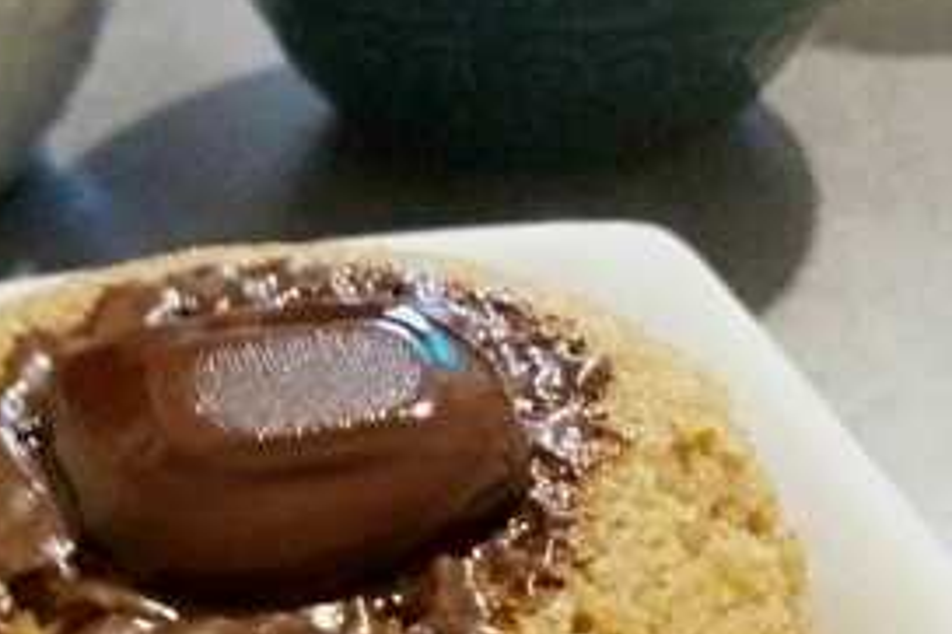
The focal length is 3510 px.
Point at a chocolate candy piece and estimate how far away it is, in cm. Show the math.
Pixel: (278, 443)
Opposite edges: (47, 446), (526, 439)
Span in the image = sqrt((526 - 47)^2 + (446 - 439)^2) = 479 px
Real span ≈ 3.9 cm
Distance = focal length * real span / span in the image = 3510 * 3.9 / 479 = 28.6 cm
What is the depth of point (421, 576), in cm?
28.7
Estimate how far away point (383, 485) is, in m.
0.284
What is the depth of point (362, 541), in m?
0.284
